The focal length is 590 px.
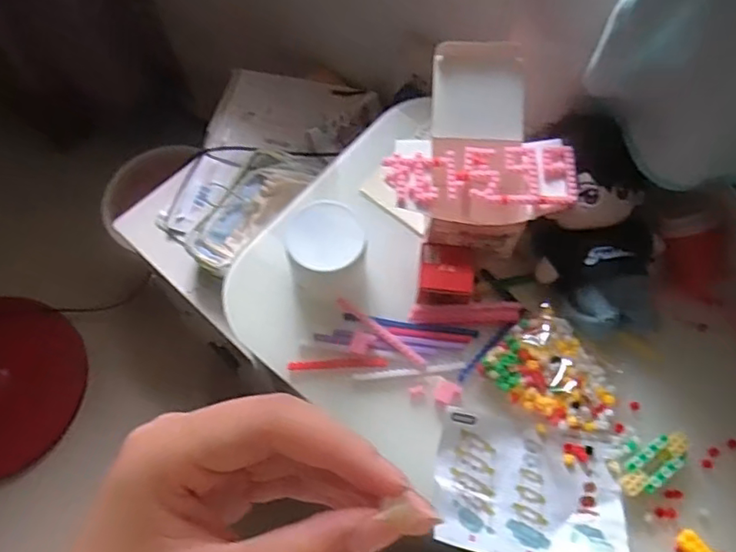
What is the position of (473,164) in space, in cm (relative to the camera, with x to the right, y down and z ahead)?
(10.0, -10.5, 55.6)

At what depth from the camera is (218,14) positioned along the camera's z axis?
51.27 inches

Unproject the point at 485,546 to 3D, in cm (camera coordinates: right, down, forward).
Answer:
(9.9, 22.7, 49.2)

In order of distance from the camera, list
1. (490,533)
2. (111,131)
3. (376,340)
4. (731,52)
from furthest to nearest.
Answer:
(111,131), (376,340), (490,533), (731,52)

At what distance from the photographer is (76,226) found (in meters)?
1.62

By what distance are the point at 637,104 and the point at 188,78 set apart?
1.13m

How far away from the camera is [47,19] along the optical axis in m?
1.31

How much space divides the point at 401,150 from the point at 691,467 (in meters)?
0.40

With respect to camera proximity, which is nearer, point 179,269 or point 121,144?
point 179,269

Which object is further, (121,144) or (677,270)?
(121,144)

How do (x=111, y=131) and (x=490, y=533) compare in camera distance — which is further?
(x=111, y=131)

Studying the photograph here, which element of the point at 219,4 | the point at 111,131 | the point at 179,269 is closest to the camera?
the point at 179,269

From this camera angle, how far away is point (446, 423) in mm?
533

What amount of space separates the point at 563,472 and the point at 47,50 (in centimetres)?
142.0

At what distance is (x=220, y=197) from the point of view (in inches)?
33.03

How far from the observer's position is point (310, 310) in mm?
596

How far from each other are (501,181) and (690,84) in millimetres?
168

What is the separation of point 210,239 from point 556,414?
0.49 metres

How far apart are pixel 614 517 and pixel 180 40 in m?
1.26

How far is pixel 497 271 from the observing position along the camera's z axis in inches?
23.61

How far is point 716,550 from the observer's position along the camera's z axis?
19.90 inches

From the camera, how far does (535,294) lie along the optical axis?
1.986ft

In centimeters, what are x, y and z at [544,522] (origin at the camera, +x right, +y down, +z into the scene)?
(15.6, 21.7, 51.7)
